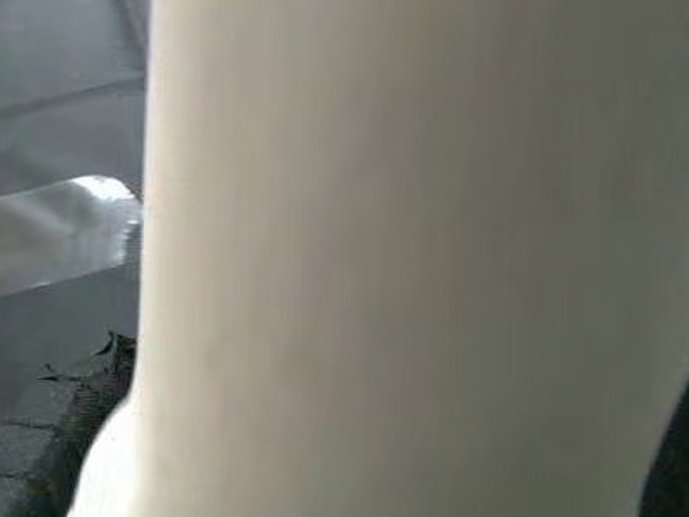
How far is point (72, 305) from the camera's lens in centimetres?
18.9

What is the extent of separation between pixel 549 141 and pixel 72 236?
0.632ft

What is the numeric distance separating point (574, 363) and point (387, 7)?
0.031m

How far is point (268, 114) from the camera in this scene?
5.3 centimetres

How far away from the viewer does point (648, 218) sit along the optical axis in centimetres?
5.0

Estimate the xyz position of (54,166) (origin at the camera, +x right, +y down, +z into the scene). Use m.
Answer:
(-0.104, -0.033, 0.244)

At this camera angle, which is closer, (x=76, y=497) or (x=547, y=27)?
(x=547, y=27)

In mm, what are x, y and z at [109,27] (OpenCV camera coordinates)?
(-115, -113, 336)

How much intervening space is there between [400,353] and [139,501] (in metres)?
0.030

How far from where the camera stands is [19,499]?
61 millimetres

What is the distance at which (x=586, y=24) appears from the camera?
46 mm

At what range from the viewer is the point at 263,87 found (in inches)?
2.06

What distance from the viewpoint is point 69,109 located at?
10.83 inches

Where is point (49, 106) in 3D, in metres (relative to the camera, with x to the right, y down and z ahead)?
(-0.120, -0.062, 0.278)

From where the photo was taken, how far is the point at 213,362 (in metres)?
0.061

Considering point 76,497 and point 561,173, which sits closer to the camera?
point 561,173

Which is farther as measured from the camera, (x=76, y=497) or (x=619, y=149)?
(x=76, y=497)

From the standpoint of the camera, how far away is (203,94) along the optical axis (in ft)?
0.183
